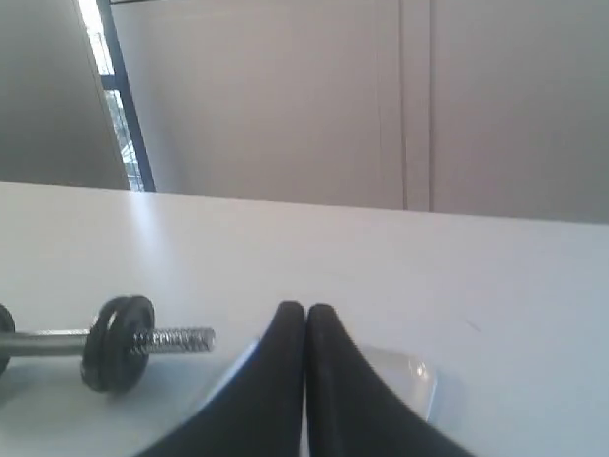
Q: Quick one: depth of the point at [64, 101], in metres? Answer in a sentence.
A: From the lens, the point at [64, 101] is about 1.449 m away.
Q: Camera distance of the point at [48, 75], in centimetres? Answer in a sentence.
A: The depth of the point at [48, 75] is 142.2 cm.
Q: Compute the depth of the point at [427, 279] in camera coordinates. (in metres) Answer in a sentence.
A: The point at [427, 279] appears at a camera distance of 0.617 m.
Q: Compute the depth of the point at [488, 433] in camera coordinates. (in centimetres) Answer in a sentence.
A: The camera is separated from the point at [488, 433] by 40.3 cm.
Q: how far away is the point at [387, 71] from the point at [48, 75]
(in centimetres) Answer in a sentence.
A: The segment joining the point at [48, 75] and the point at [387, 71] has a length of 100.1 cm.
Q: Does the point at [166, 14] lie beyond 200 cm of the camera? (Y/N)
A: N
